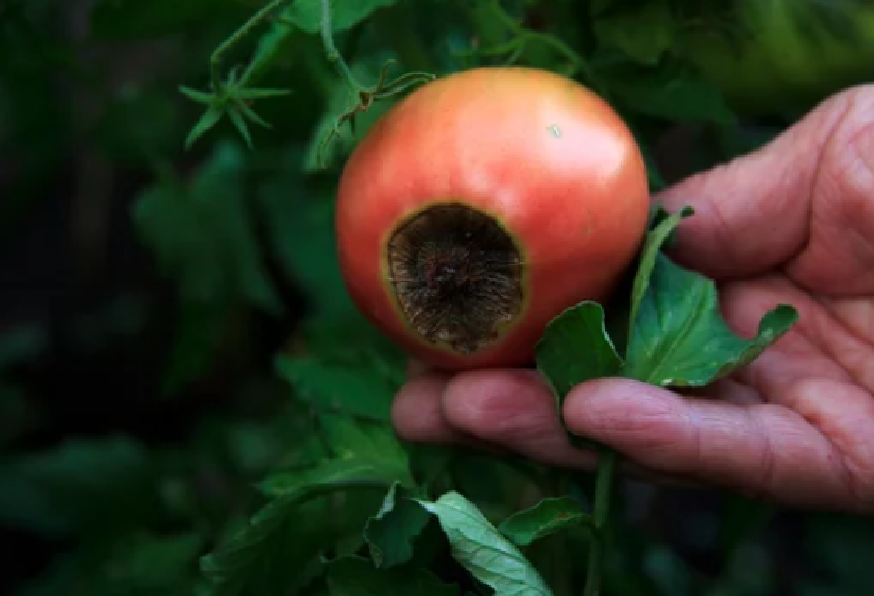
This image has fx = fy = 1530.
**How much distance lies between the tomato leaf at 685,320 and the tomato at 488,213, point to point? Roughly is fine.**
0.07 meters

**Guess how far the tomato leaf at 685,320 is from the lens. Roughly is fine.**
0.40 meters

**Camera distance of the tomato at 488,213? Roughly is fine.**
0.38 meters

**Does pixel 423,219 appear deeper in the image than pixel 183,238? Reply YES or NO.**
NO

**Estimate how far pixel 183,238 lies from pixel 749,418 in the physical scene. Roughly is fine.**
0.26 meters

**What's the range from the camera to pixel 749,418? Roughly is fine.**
0.41 meters

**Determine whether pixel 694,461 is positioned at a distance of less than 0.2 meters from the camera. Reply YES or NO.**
NO

